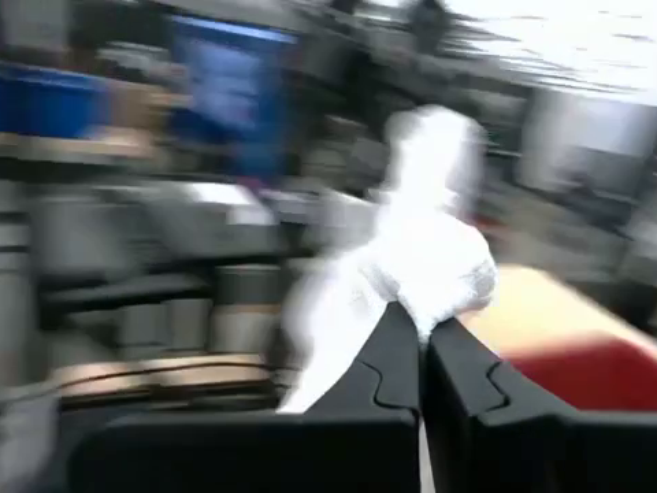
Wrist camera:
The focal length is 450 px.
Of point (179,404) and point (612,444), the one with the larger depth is point (179,404).
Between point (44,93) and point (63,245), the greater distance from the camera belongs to point (44,93).
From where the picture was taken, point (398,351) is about 0.08 meters away.
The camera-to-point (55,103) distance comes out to 1.97 meters.
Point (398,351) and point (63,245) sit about 1.33 meters from each other.
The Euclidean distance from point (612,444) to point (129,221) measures 1.42 meters.
